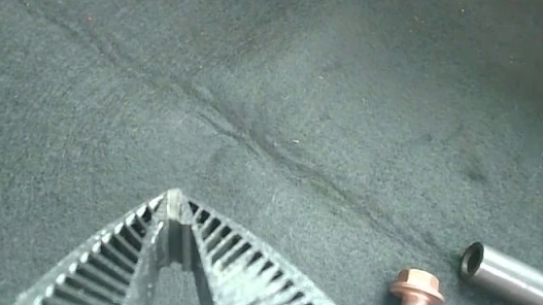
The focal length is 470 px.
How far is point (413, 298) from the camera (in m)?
0.19
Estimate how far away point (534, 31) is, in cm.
29.9
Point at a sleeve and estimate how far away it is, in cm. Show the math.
Position in the image: (507, 278)
Opposite edges: (502, 299), (519, 260)
Span in the image = √((519 - 502)² + (299 - 260)²) = 43 px
True span ≈ 1.8 cm
Distance from the camera = focal length × true span / span in the image = 470 × 1.8 / 43 = 19.7 cm
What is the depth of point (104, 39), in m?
0.24
